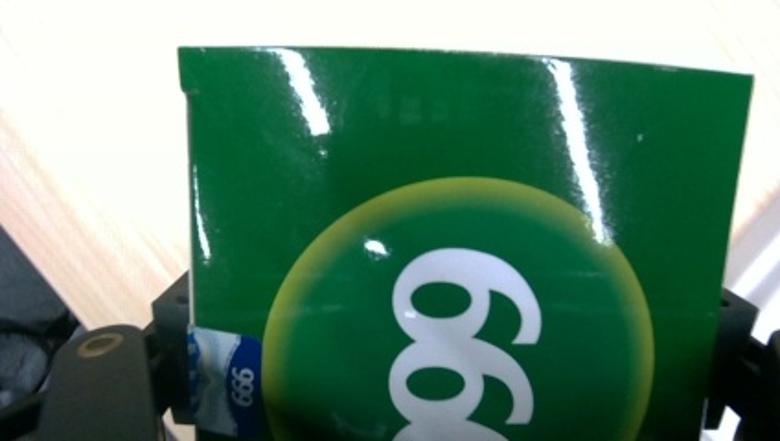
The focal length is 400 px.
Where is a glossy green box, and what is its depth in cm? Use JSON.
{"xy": [543, 168], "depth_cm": 6.0}
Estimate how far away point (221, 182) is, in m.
0.06
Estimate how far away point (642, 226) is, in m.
0.06
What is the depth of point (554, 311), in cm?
6.4
